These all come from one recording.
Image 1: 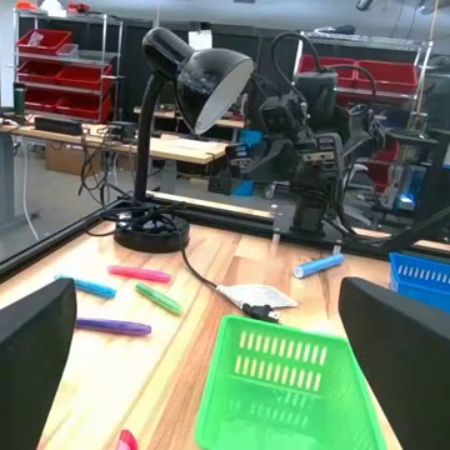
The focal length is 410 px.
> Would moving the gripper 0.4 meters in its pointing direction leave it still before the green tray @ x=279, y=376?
no
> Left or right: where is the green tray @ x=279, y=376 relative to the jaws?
right
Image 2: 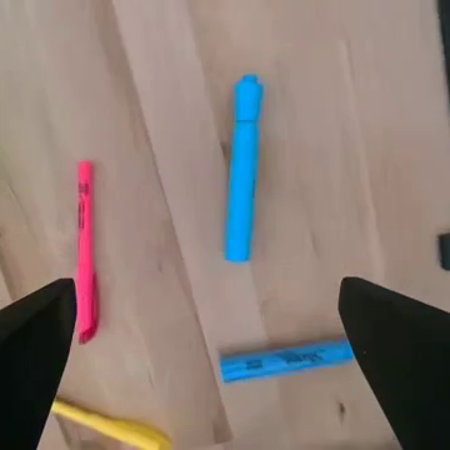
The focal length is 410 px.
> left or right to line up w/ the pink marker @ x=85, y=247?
left
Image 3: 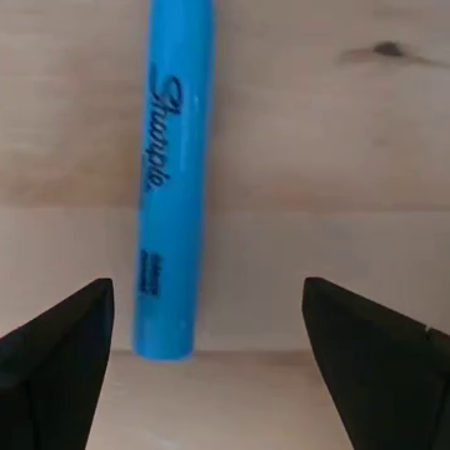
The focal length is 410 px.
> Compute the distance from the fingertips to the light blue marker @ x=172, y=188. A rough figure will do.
0.03 meters
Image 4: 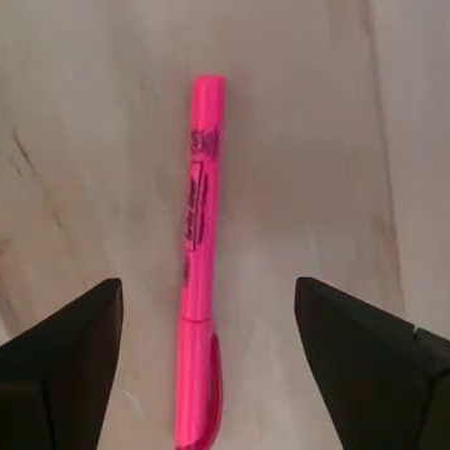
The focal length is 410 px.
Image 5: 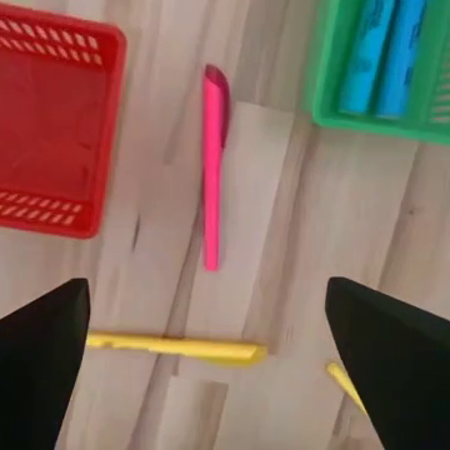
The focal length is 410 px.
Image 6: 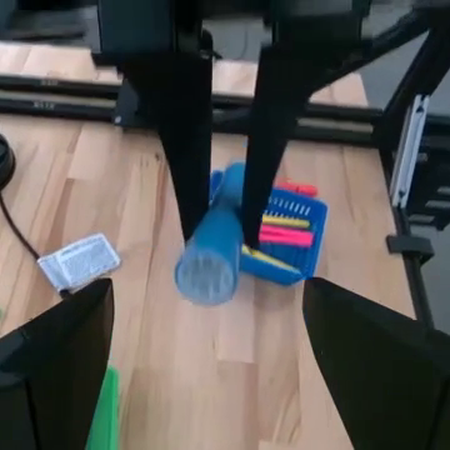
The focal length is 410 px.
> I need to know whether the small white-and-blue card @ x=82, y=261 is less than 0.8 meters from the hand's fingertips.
yes
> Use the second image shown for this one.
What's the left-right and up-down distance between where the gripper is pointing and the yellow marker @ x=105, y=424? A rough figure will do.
left by 0.07 meters and down by 0.20 meters
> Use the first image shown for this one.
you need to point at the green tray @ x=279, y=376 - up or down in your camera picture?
down
